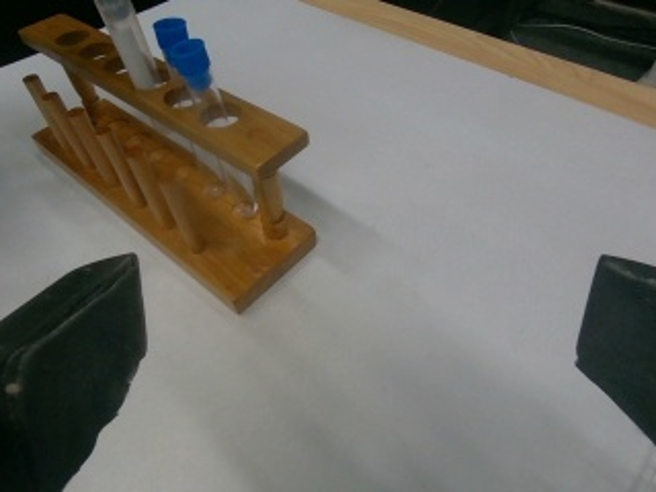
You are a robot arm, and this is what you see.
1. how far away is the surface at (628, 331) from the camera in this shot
The distance between the lens and the surface at (628, 331) is 3in.
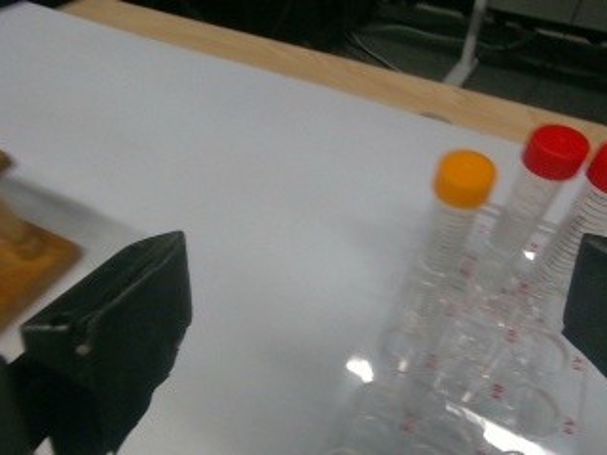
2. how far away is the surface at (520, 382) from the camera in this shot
The distance between the lens and the surface at (520, 382) is 8in.
